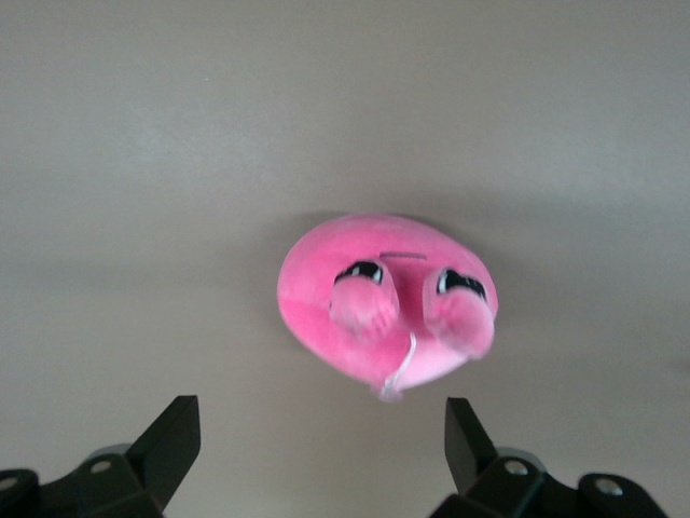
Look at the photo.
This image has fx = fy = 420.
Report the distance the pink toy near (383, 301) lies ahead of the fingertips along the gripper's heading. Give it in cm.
10.4 cm
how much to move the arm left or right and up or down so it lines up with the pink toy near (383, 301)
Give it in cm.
3.2 cm to the right, then 2.9 cm up
